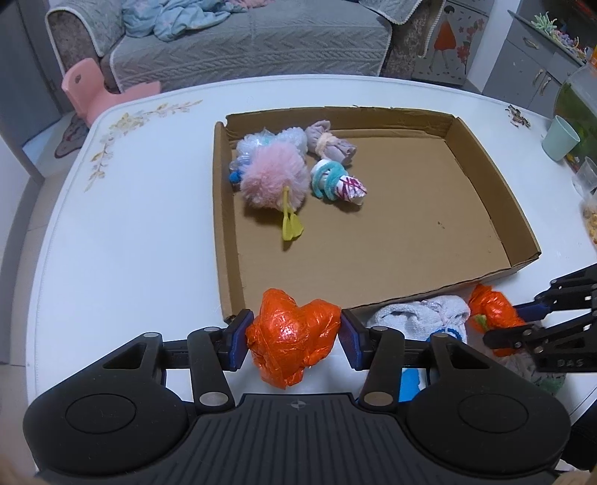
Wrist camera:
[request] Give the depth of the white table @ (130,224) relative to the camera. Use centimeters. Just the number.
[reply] 27.1
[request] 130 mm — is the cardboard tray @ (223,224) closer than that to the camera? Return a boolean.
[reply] false
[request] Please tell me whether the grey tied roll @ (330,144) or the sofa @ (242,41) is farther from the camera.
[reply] sofa
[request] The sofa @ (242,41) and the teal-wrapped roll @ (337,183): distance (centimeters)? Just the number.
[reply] 94.7
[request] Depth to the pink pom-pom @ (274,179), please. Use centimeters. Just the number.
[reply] 22.6
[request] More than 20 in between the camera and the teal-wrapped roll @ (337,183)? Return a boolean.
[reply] false
